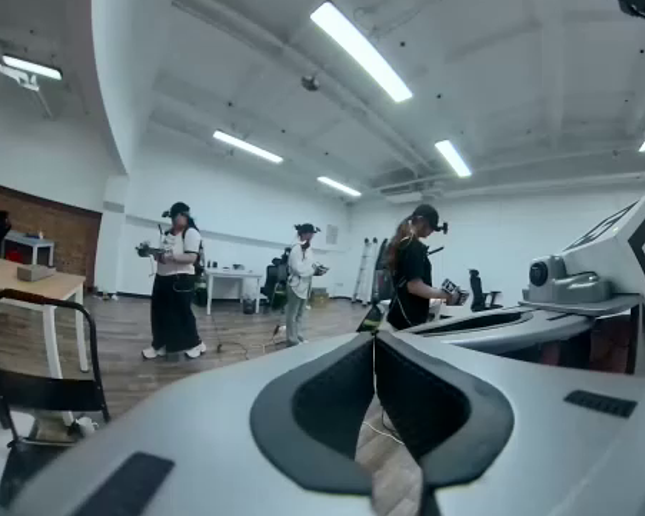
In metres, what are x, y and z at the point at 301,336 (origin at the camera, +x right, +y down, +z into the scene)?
(-0.310, 1.081, 2.992)

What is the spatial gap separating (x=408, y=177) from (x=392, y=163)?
59.5 centimetres

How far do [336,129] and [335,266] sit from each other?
4074mm

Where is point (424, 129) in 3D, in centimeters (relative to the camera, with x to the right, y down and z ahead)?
(170.1, -222.6, 303.8)

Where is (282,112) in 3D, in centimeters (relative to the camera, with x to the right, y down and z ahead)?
(-75.5, -236.7, 313.1)

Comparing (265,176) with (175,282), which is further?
(265,176)

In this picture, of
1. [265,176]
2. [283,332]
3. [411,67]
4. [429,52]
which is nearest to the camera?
[429,52]

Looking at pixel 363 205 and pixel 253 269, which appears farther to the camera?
pixel 363 205

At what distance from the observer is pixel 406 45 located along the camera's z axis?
1629 mm

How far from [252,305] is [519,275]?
17.007ft

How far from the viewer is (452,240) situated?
4.197 metres

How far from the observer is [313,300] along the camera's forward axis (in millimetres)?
5689

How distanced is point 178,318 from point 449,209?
513.8cm

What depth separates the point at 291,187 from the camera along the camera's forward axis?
17.859 ft

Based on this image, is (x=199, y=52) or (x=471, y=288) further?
(x=471, y=288)

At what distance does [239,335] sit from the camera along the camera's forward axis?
2997 millimetres

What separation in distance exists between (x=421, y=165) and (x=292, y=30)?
141.55 inches

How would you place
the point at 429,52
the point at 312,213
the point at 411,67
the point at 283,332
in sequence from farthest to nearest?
the point at 312,213 > the point at 283,332 > the point at 411,67 > the point at 429,52

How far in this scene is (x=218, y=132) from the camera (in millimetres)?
2903

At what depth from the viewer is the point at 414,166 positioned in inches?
160.05

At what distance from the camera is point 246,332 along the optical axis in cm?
315.9

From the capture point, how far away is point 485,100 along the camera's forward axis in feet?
6.722

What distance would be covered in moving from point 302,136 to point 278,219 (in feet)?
7.076
